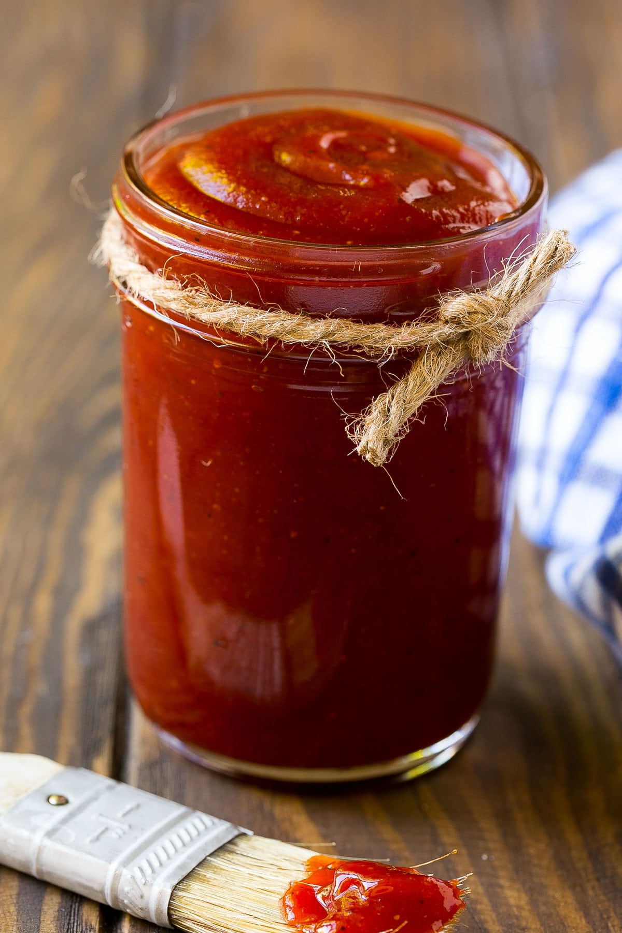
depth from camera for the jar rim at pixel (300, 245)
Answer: 27.7cm
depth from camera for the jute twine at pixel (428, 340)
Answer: 28.0cm
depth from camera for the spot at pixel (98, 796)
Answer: 30.3cm
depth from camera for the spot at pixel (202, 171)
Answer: 29.8cm
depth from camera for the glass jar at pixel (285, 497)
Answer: 29.5cm
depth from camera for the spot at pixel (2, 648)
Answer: 35.4cm
